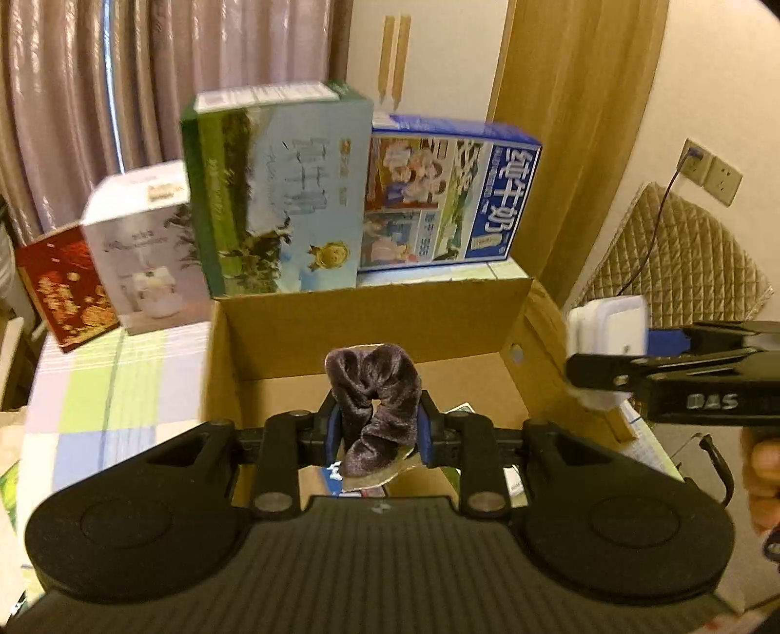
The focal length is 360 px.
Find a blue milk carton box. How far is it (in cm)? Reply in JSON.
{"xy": [449, 195], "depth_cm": 49.5}
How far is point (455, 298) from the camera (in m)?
0.37
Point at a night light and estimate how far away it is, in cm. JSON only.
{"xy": [610, 322], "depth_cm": 17.6}
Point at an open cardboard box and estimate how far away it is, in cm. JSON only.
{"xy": [371, 317], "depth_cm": 35.8}
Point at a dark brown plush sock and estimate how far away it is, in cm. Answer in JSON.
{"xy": [376, 390], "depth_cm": 13.4}
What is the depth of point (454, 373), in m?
0.43
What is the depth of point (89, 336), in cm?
38.0
